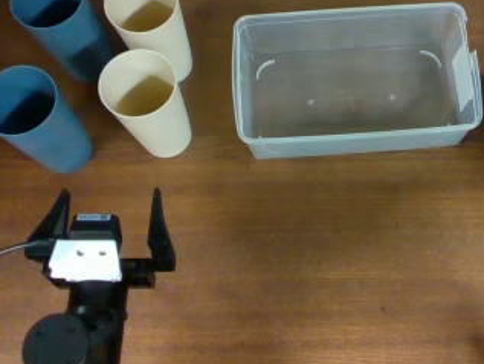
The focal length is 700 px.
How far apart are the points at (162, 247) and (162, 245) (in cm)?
0.5
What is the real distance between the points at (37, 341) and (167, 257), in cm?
16.0
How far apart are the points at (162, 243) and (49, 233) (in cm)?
11.8
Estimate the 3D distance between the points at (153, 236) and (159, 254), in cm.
2.4
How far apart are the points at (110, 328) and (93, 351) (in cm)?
7.0
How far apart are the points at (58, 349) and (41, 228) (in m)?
0.161
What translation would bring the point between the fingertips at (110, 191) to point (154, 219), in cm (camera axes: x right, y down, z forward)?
5.7, 2.5, -3.7
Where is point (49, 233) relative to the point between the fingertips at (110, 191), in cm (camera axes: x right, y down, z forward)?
-4.7, 3.7, -5.3
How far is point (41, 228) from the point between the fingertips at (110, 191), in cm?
8.2
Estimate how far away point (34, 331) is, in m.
0.598
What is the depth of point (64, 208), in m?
0.757
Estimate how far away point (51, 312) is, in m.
0.605
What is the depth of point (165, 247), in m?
0.712
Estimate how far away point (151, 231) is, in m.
0.715
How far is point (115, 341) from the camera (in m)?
0.676
